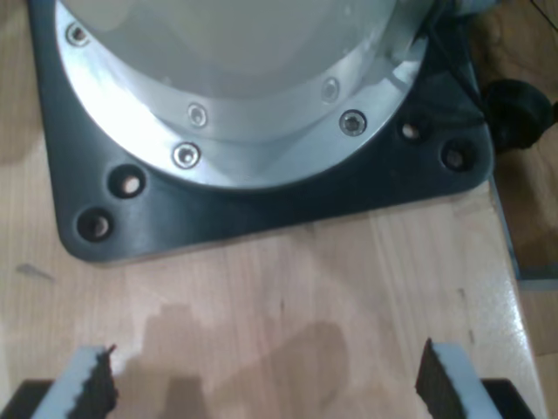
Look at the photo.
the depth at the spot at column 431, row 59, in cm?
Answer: about 18cm
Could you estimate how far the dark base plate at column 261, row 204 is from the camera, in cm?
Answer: about 17cm
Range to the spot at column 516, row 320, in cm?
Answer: about 17cm
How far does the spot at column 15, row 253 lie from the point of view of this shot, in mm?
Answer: about 179mm
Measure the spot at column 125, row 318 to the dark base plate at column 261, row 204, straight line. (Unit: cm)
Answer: about 6cm
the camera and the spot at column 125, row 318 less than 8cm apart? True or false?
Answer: false
